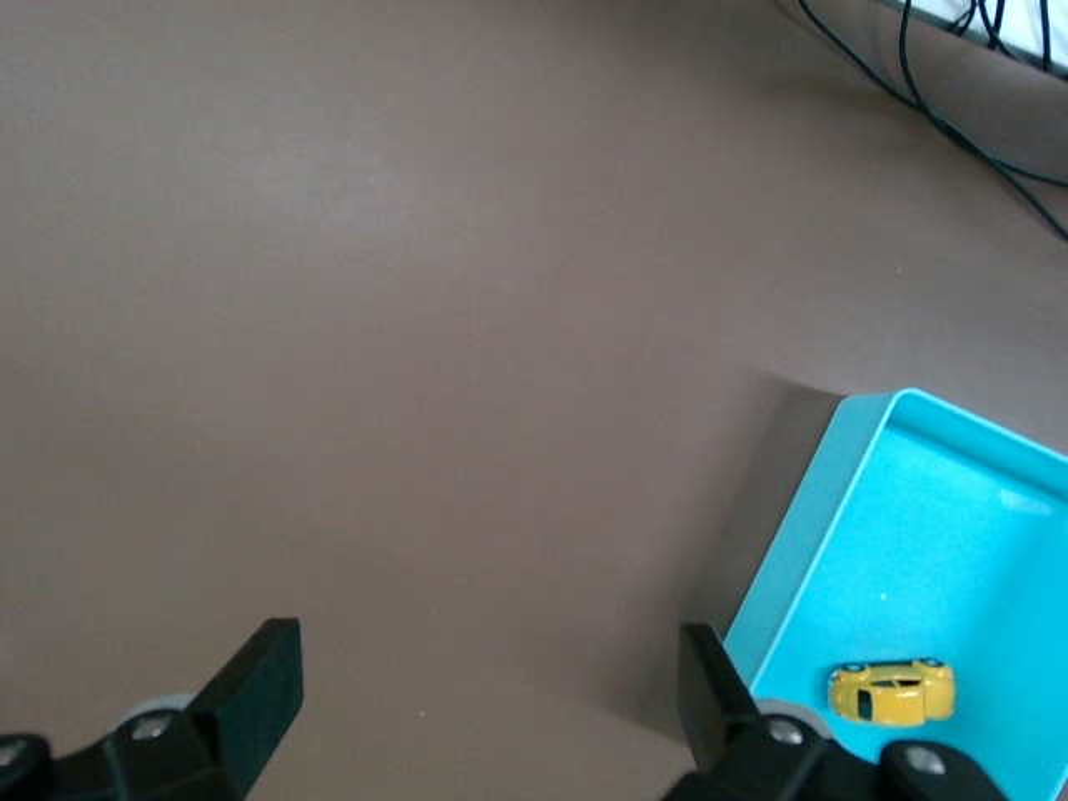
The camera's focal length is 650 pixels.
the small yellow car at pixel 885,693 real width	4.9 centimetres.
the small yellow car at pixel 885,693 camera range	53.9 centimetres.
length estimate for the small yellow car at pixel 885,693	10.3 centimetres.
